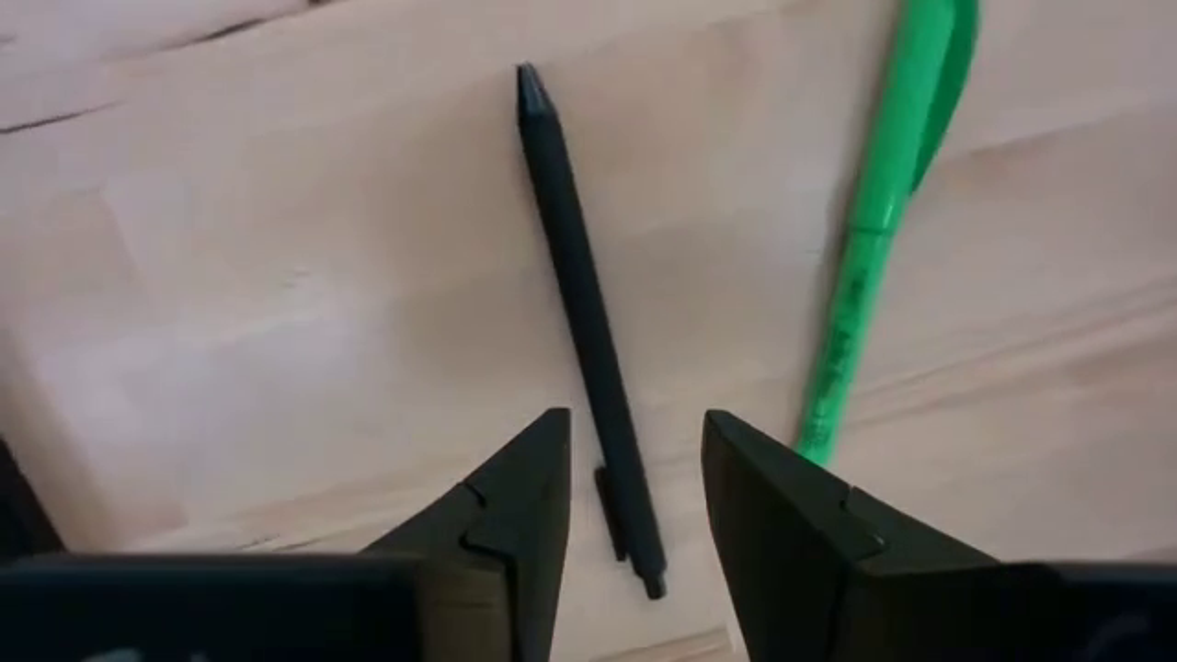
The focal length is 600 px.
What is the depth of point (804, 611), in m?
0.069
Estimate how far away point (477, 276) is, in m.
0.151
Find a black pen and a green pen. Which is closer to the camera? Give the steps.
Black pen: pixel (622, 488), depth ≈ 16.4 cm
Green pen: pixel (922, 92), depth ≈ 13.6 cm
Depths: 13.6 < 16.4
Closer to the camera: green pen
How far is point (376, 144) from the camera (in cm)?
14.1
